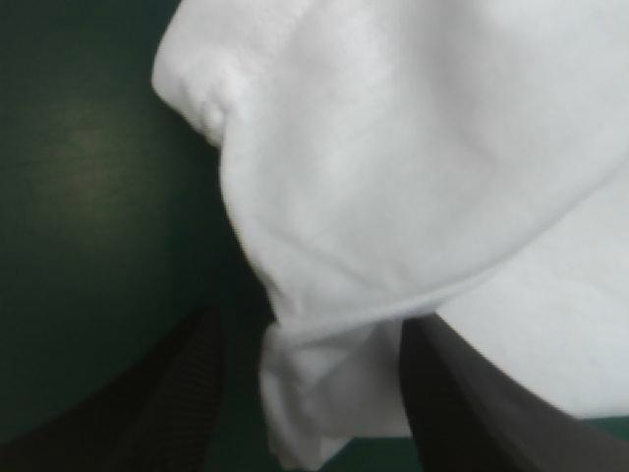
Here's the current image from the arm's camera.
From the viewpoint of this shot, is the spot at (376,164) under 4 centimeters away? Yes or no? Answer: No.
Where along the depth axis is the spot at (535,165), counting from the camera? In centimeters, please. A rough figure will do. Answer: Approx. 9 centimeters.
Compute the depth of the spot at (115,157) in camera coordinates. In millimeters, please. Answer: Approx. 125 millimeters.
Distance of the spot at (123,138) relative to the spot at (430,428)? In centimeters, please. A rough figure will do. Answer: Approx. 10 centimeters.
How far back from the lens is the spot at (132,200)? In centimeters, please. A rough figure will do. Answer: Approx. 13 centimeters.
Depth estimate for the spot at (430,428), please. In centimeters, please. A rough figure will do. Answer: Approx. 10 centimeters.
